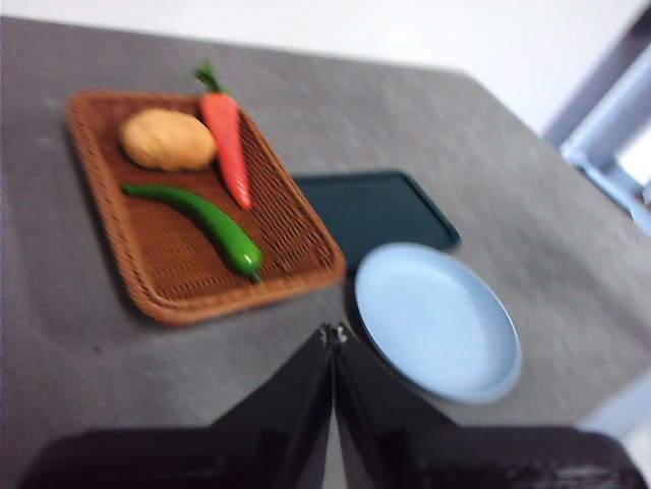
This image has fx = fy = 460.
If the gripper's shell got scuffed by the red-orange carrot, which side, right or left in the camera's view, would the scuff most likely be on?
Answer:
Left
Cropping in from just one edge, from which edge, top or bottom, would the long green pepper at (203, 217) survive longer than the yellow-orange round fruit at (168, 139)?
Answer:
Top
